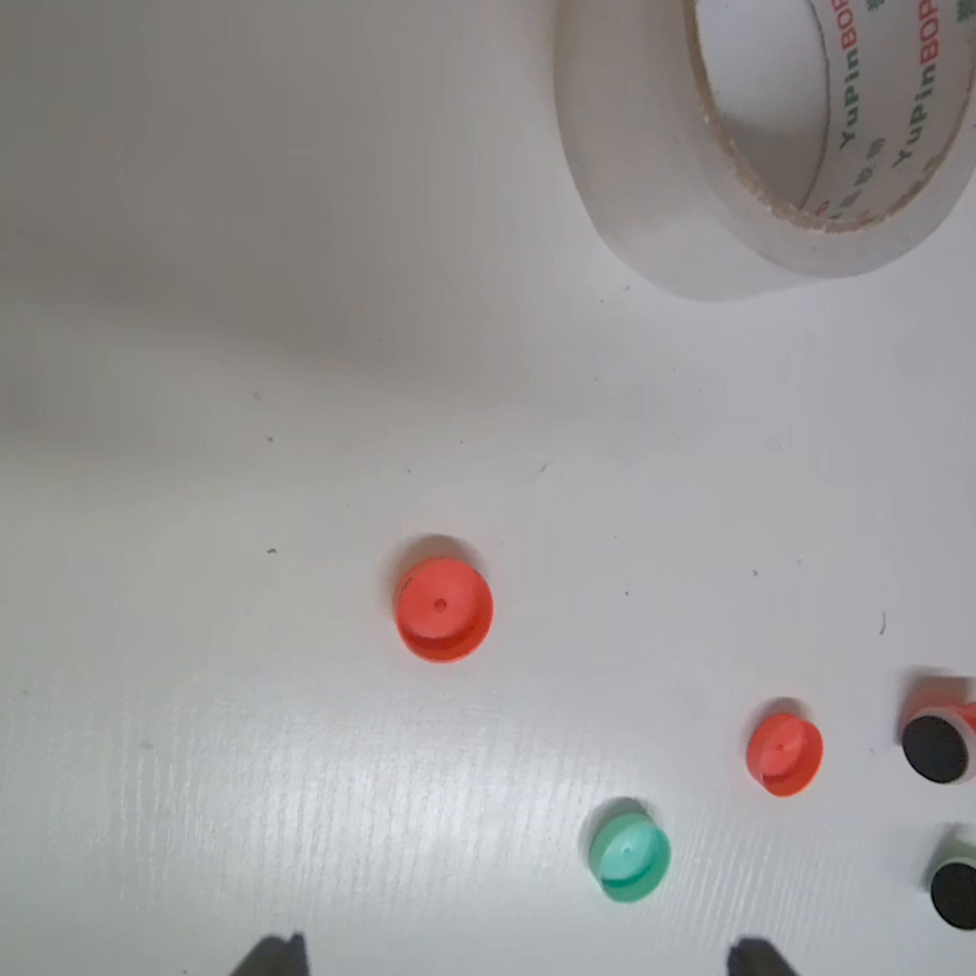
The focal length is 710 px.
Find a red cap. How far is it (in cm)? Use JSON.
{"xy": [446, 597], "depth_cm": 19.1}
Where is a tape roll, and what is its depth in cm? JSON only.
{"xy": [684, 206], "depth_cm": 15.7}
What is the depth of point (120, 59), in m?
0.146
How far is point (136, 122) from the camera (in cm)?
14.9
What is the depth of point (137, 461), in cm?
16.2
